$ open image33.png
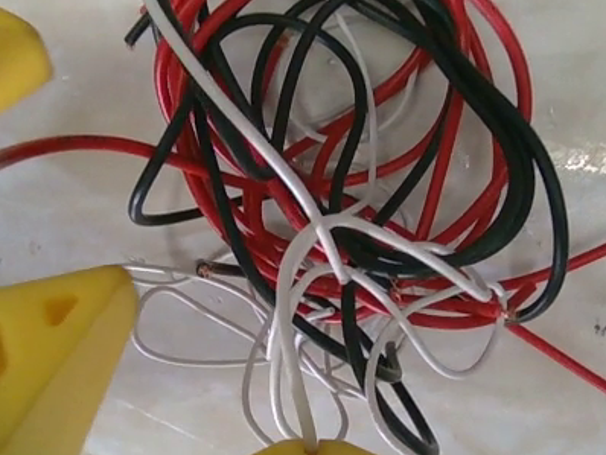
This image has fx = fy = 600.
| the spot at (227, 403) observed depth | 0.196 m |
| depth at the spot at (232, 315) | 0.192 m |
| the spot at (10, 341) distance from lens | 0.085 m |
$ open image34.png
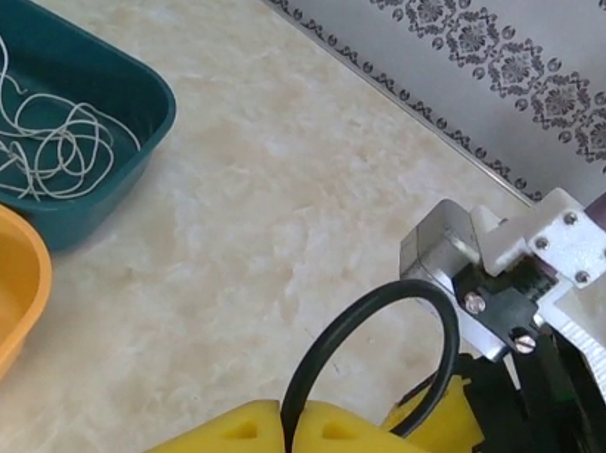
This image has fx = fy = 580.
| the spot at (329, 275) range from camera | 0.451 m |
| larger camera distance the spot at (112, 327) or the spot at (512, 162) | The spot at (512, 162) |
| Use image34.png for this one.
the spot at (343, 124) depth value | 0.583 m |
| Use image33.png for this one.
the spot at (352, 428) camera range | 0.189 m |
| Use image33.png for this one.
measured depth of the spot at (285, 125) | 0.154 m |
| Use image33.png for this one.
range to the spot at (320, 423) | 0.191 m |
